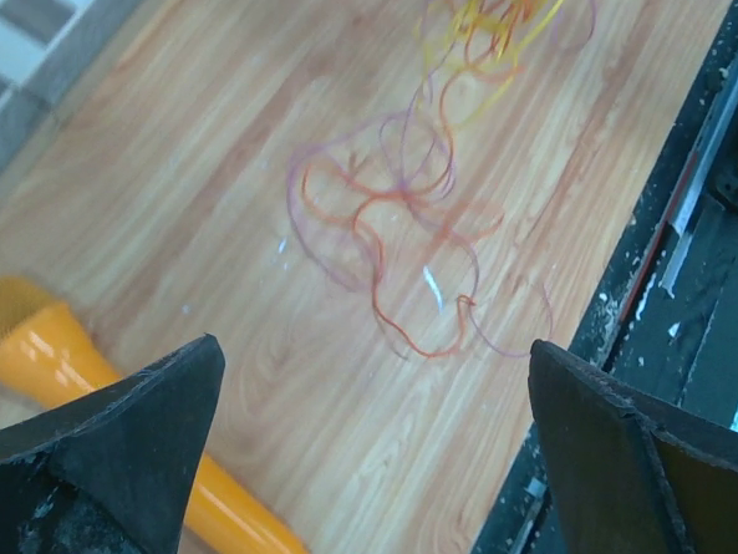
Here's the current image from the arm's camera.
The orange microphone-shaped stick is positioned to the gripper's left.
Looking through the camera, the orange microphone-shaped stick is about 251 mm away.
